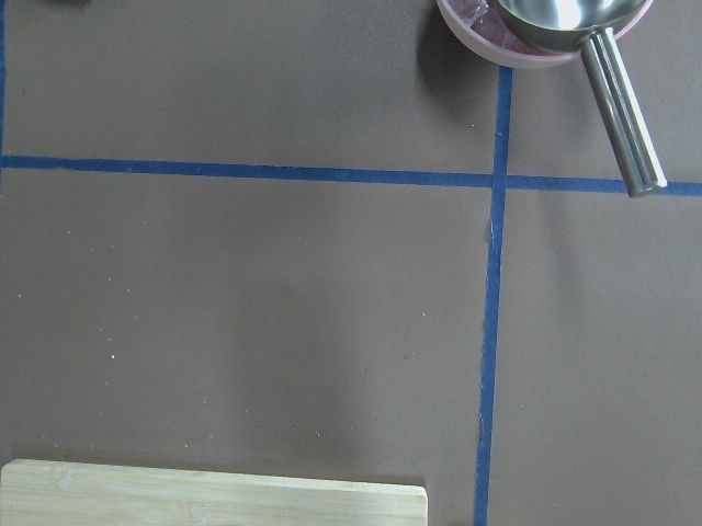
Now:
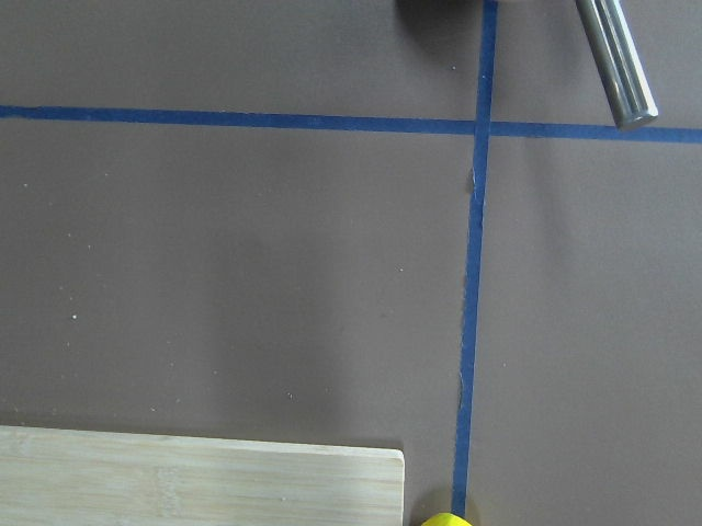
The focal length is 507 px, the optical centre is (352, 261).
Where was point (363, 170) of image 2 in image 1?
[387, 220]
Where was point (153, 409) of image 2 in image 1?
[186, 445]
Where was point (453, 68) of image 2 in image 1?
[472, 126]
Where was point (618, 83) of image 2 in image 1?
[629, 155]
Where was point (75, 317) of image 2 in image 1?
[113, 357]
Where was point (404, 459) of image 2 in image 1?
[427, 496]
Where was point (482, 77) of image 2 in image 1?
[498, 134]
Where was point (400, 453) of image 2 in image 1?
[424, 489]
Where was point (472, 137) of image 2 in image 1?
[489, 190]
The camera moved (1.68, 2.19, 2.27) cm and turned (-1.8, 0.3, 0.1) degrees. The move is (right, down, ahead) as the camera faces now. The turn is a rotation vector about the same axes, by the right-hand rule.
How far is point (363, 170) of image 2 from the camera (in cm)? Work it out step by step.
In image 1: (387, 220)
Lens distortion: small
With the camera's turn undone = (387, 220) rotated by (1.8, -0.3, -0.1) degrees = (384, 204)
Parallax in y = 204 - 170 = 34 px
Pixels from centre = 204 - 261 = -57 px
Depth = (focal length × move down - pixels from centre × move ahead) / parallax = (507 × 2.19 - (-57) × 2.27) / 34 = (1110.33 - (-129.39)) / 34 = 1239.72 / 34 = 36.5 cm
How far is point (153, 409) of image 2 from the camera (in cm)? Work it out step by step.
In image 1: (186, 445)
Lens distortion: small
With the camera's turn undone = (186, 445) rotated by (1.8, -0.3, -0.1) degrees = (185, 428)
Parallax in x = 185 - 153 = 32 px
Pixels from centre = 185 - 352 = -167 px
Depth = (focal length × move right - pixels from centre × move ahead) / parallax = (507 × 1.68 - (-167) × 2.27) / 32 = (851.76 - (-379.09)) / 32 = 1230.85 / 32 = 38.5 cm
